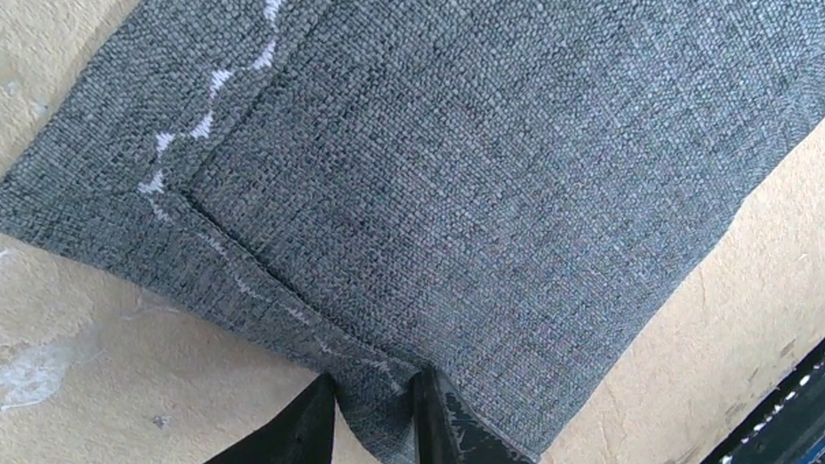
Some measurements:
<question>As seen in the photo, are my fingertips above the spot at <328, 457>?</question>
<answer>Yes.</answer>
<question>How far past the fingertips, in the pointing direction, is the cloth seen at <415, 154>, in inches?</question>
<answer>1.2in.</answer>
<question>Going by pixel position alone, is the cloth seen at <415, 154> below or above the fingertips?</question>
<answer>Above.</answer>
